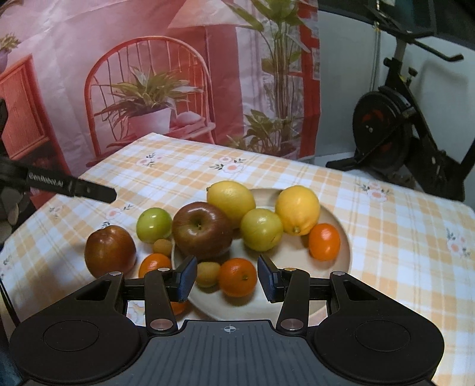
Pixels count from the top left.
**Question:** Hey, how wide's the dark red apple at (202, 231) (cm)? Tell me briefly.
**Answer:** 5.8 cm, roughly.

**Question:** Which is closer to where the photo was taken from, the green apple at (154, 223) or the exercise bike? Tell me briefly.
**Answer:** the green apple

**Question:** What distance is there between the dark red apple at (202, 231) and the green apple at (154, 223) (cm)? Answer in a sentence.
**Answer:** It comes to 7.7 cm.

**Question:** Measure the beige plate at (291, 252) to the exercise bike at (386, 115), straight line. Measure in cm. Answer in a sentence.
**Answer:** My estimate is 111.5 cm.

